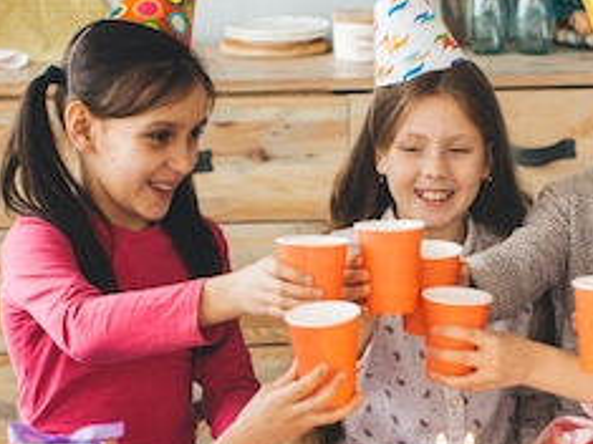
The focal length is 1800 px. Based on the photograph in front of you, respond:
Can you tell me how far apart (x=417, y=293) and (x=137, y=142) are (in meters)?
0.56

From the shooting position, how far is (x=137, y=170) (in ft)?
7.93

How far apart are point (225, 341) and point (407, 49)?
50 cm

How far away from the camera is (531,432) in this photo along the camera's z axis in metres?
2.56

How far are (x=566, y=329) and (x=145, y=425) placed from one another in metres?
0.61

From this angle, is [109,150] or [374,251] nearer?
[374,251]

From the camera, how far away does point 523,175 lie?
146 inches

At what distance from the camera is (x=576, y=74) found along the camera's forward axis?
369 cm

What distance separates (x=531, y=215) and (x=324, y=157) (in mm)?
1153

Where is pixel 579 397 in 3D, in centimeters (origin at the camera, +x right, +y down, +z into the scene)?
(33, 20, 208)

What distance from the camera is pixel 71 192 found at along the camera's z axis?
2457mm

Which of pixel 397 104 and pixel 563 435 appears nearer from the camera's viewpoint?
pixel 563 435

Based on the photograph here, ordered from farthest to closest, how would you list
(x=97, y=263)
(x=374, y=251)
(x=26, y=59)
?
(x=26, y=59) → (x=97, y=263) → (x=374, y=251)

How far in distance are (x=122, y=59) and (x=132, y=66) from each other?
2cm

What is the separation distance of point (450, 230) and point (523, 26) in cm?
141

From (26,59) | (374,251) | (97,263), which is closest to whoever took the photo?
(374,251)

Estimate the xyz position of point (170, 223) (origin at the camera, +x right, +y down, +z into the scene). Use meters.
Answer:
(-0.18, 0.00, 2.57)

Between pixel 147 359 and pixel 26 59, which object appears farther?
pixel 26 59

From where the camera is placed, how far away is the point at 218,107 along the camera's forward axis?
3679mm

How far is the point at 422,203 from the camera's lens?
254 cm

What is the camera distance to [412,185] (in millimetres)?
2548

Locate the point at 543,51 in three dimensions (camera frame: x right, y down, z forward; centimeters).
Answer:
(53, -37, 390)

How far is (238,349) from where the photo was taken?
8.58 feet
